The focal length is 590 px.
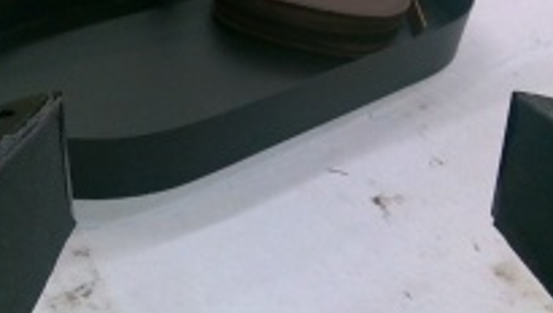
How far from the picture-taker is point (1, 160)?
0.250ft

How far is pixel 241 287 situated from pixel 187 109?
10.2cm

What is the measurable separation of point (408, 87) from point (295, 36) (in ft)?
0.22

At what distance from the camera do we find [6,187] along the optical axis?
7.7cm

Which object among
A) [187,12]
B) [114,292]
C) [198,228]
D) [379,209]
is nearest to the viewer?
[114,292]

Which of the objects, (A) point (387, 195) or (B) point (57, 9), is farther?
(B) point (57, 9)

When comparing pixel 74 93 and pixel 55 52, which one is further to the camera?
pixel 55 52

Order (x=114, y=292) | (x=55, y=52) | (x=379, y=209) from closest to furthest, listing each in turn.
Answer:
1. (x=114, y=292)
2. (x=379, y=209)
3. (x=55, y=52)

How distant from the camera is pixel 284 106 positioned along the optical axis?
0.24 metres

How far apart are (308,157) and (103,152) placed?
3.57 inches

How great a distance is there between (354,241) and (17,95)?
0.17m

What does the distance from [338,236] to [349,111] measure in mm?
85

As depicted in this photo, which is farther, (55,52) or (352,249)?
(55,52)

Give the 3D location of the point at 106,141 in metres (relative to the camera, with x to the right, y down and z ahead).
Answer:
(-0.060, -0.005, 0.202)

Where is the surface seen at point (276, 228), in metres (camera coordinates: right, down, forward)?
(0.000, 0.026, 0.220)

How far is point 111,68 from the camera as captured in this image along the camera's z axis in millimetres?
285

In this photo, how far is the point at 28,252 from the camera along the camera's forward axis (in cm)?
8.4

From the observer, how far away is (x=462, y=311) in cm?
20.1

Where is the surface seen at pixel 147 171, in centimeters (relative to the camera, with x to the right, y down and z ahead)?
(-4.9, 0.5, 21.8)

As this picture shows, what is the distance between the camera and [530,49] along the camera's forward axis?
0.38m

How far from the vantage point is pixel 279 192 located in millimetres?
235

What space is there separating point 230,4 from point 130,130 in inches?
4.16

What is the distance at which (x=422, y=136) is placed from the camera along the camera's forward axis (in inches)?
11.06
